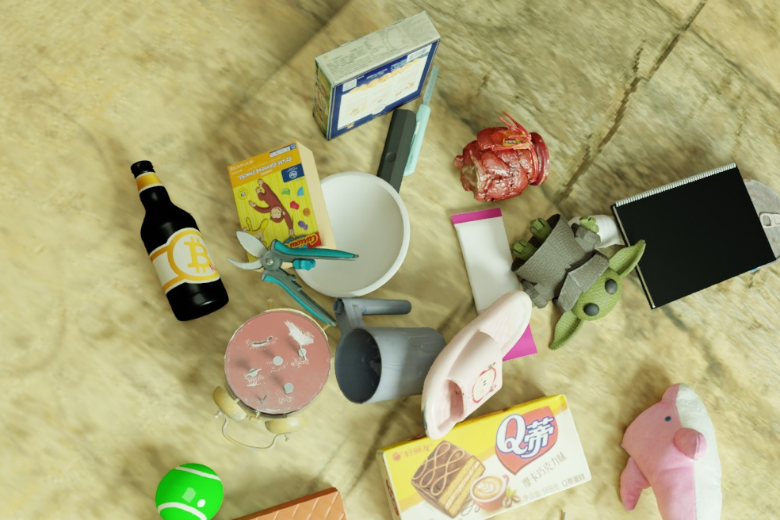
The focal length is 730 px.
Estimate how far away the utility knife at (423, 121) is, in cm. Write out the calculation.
Edges: (432, 66), (409, 175)
Real size across the line of sight ≈ 14.4 cm
Apparent size = √((432 − 409)² + (175 − 66)²) = 111 px
Depth = focal length × real size ÷ apparent size = 730 × 14.4 ÷ 111 = 94.7 cm
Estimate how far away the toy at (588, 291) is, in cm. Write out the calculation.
Edges: (511, 250), (644, 250)
Real size across the line of sight ≈ 16.8 cm
Apparent size = 644 − 511 = 133 px
Depth = focal length × real size ÷ apparent size = 730 × 16.8 ÷ 133 = 92.2 cm
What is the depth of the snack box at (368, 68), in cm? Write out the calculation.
Edges: (313, 101), (440, 39)
Real size across the line of sight ≈ 16.9 cm
Apparent size = √((440 − 313)² + (101 − 39)²) = 141 px
Depth = focal length × real size ÷ apparent size = 730 × 16.9 ÷ 141 = 87.5 cm
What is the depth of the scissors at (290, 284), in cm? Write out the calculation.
Edges: (237, 232), (336, 324)
Real size across the line of sight ≈ 14.8 cm
Apparent size = √((336 − 237)² + (324 − 232)²) = 135 px
Depth = focal length × real size ÷ apparent size = 730 × 14.8 ÷ 135 = 80.0 cm
